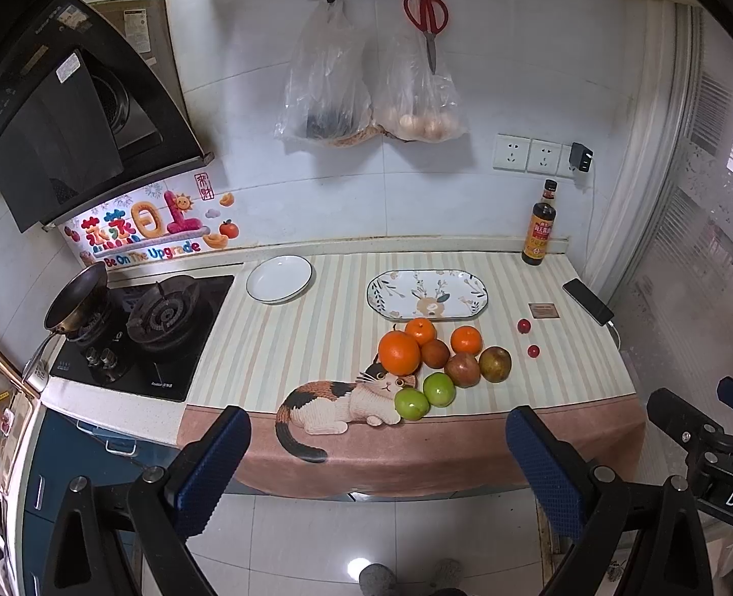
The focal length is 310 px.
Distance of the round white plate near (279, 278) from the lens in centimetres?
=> Approximately 80.6 centimeters
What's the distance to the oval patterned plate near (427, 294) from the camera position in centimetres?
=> Approximately 72.1 centimeters
